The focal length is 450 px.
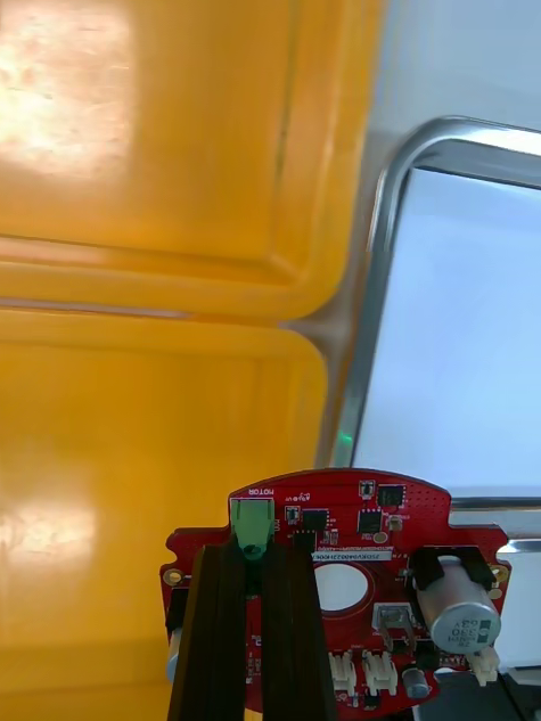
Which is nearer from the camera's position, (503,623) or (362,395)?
(362,395)

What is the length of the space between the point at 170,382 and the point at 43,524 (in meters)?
0.120

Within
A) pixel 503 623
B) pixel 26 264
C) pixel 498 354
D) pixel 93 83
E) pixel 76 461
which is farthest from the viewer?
pixel 503 623

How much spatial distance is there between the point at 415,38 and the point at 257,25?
0.085 metres

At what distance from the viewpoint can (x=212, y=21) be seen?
0.210m

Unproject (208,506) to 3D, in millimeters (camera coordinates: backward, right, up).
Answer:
(-289, -40, -94)

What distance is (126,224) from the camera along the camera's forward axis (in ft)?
0.757

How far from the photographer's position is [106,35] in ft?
0.669

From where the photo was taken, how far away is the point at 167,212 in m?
0.233

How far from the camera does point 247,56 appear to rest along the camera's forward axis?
0.218m

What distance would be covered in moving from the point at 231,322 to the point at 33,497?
177 millimetres

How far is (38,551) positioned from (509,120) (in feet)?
1.257

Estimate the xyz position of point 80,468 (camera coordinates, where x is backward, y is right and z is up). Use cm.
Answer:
(-26.5, -11.4, -6.5)

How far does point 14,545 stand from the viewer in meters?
0.272

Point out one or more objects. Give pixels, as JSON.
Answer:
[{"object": "round red circuit board", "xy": [361, 509]}]

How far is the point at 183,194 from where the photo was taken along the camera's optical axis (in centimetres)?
23.1

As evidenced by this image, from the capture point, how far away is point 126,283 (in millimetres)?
177

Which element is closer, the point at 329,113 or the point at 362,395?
the point at 329,113
